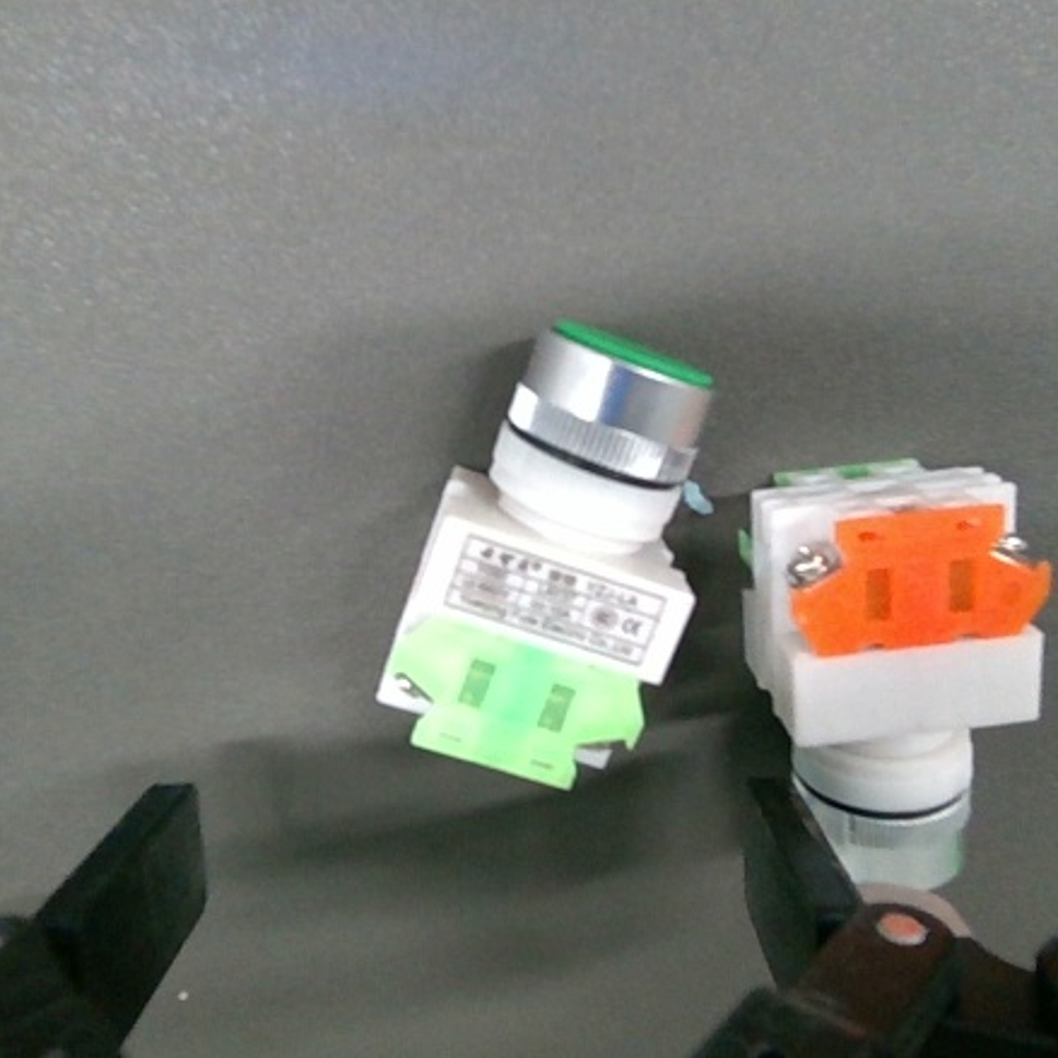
If the orange-block switch at pixel column 926, row 574 tows the green block at pixel column 514, row 707 behind it, which way is the pair heading in the image, right or left?

Right

Split the photo with one vertical cut so the orange-block switch at pixel column 926, row 574 and the green block at pixel column 514, row 707 land in different parts: is the orange-block switch at pixel column 926, row 574 in the right or left part?

Right

